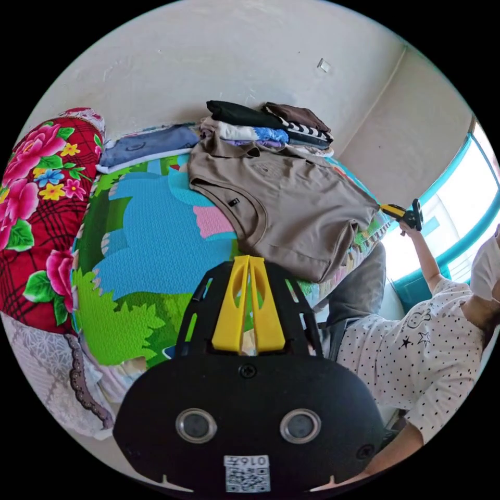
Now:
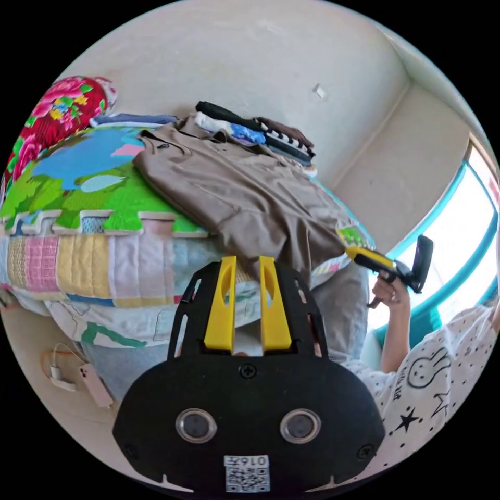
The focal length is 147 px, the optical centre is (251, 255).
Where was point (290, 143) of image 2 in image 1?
[310, 134]
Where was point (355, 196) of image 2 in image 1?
[365, 161]
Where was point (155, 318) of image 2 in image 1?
hidden
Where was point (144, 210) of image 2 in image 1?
hidden
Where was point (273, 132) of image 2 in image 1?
[293, 126]
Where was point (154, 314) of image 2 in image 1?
hidden
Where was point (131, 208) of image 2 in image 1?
hidden
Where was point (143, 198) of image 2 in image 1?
hidden
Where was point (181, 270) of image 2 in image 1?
hidden
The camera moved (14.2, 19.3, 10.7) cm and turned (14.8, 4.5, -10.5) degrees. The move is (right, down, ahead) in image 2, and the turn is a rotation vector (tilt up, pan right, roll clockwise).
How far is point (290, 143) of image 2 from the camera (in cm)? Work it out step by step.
Same point in image 1: (310, 134)
Lens distortion: too large to triangulate
Estimated depth ≈ 63.2 cm
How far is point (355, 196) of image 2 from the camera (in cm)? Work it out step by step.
Same point in image 1: (365, 161)
Lens distortion: too large to triangulate
Estimated depth ≈ 137.3 cm
